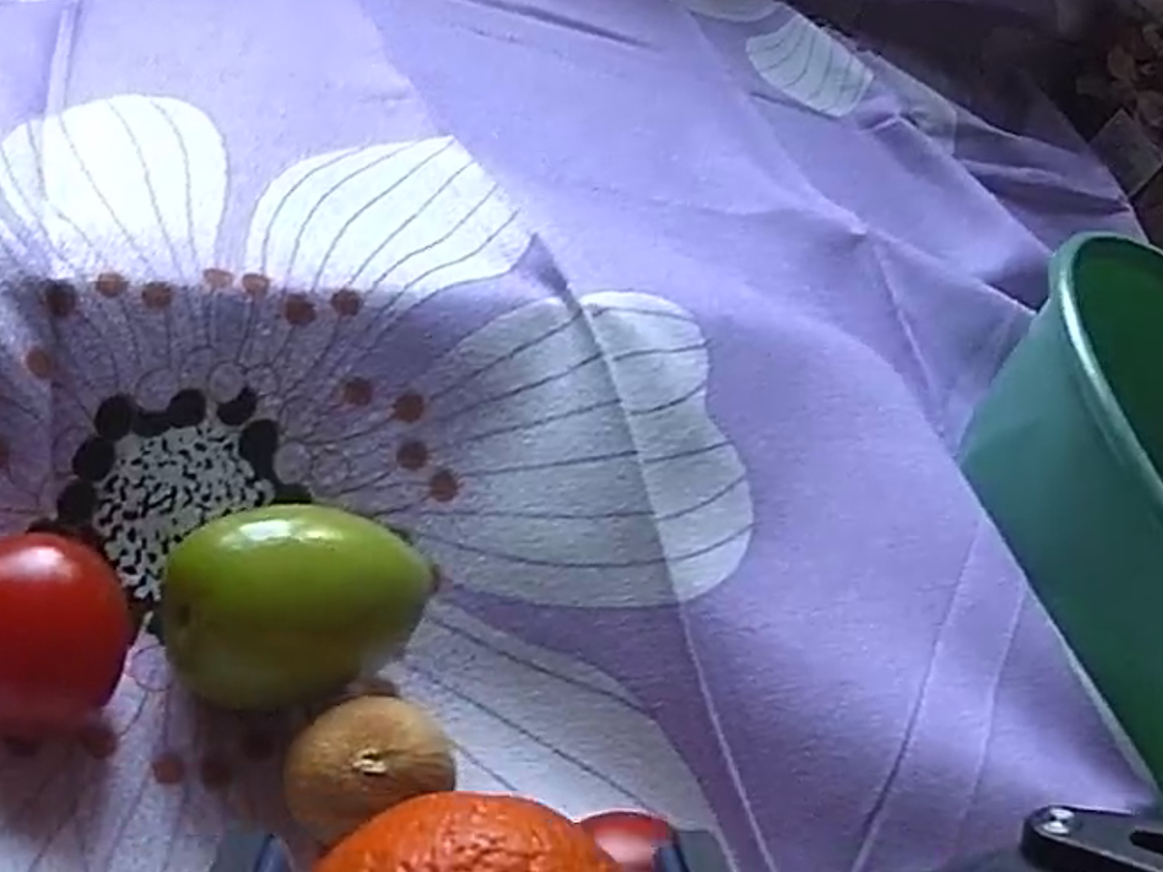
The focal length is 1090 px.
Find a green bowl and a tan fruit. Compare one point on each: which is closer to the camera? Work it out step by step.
Green bowl: at (1155, 490), depth ≈ 19.1 cm
Tan fruit: at (377, 754), depth ≈ 16.1 cm
Compare the depths: 16.1 < 19.1
Answer: tan fruit
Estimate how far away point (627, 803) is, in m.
0.20
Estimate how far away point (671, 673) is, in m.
0.20
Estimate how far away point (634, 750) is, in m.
0.20
